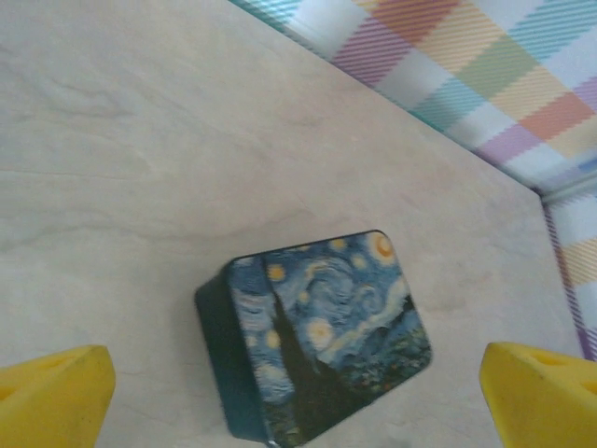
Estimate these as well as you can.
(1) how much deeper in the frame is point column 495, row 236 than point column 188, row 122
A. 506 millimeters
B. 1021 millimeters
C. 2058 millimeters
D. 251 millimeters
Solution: D
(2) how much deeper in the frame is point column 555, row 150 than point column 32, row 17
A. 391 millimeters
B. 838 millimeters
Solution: A
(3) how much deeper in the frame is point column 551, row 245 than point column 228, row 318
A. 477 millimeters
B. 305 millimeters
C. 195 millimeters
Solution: A
